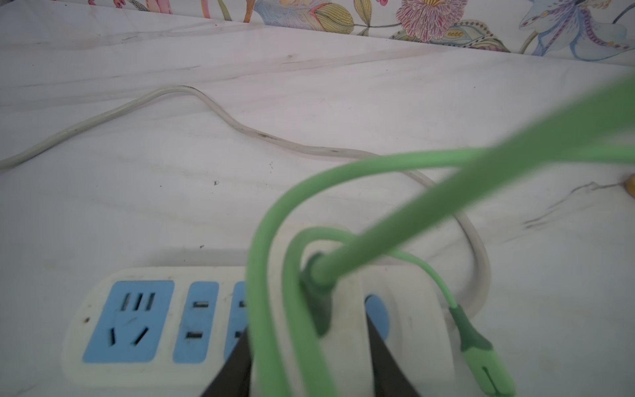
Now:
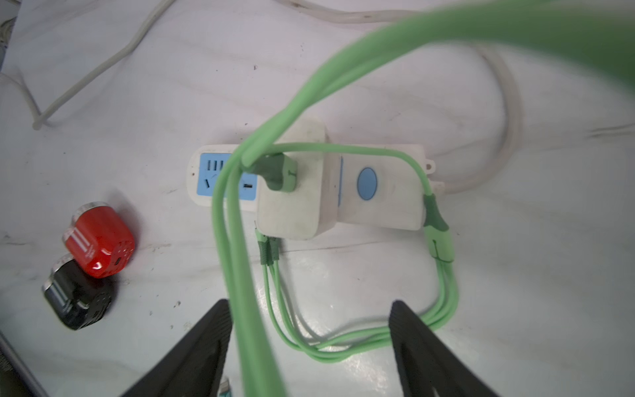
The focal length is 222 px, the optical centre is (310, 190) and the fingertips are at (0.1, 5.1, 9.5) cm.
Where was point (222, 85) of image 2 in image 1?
[163, 200]
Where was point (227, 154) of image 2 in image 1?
[166, 281]
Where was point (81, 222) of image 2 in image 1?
out of view
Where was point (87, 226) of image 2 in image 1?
out of view
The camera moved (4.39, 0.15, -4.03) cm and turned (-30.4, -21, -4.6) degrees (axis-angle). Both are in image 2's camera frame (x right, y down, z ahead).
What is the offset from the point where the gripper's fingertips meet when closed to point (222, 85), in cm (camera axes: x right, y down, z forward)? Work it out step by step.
Same point in image 1: (163, 200)
Lens distortion: small
With the camera's turn undone = (163, 200) rotated by (30.4, 21, 4.6) degrees = (255, 71)
Shift in x = 255 - 222 = 33 px
Pixels from centre = 255 - 310 = -55 px
Depth = (focal length · move right - pixels from centre · move ahead) / shift = (222 · 4.39 - (-55) · (-4.03)) / 33 = (974.58 - 221.65) / 33 = 752.93 / 33 = 22.8 cm
Right of the camera ≈ -9.0 cm
Down from the camera ≈ -10.0 cm
Offset = (right, down, depth) - fingertips = (-9.0, -10.0, 22.8) - (0.1, 5.1, 9.5) = (-9.1, -15.1, 13.3) cm
Is that point where the fingertips would close? no
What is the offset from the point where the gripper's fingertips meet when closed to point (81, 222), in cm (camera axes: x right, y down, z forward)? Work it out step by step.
Same point in image 1: out of view, so can't triangulate
Depth ≈ 22.4 cm
Right of the camera ≈ -23.1 cm
Down from the camera ≈ 3.0 cm
Offset = (right, down, depth) - fingertips = (-23.1, 3.0, 22.4) - (0.1, 5.1, 9.5) = (-23.2, -2.1, 12.9) cm
Is that point where the fingertips would close? no
